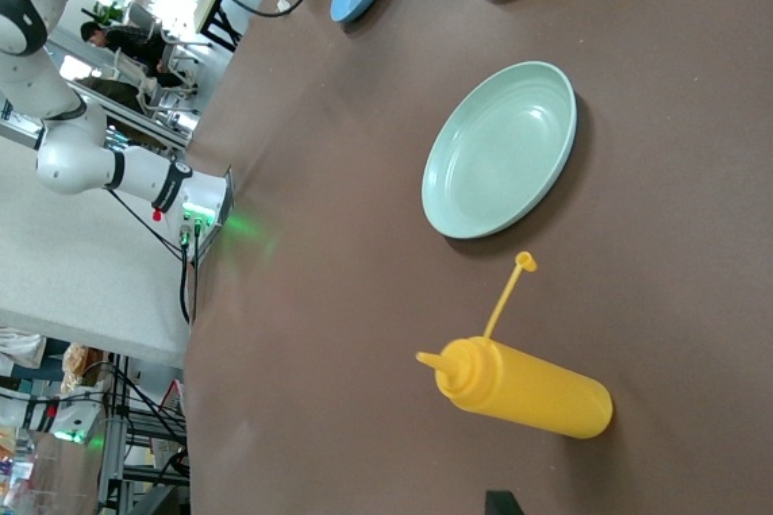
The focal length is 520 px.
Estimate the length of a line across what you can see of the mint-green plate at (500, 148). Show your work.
True size ≈ 19.4 cm
Edges: (438, 231), (561, 73)
Apparent size = sqrt((561 - 438)^2 + (231 - 73)^2) = 200 px
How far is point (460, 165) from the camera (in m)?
0.609
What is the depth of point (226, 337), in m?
1.031
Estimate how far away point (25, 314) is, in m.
1.147
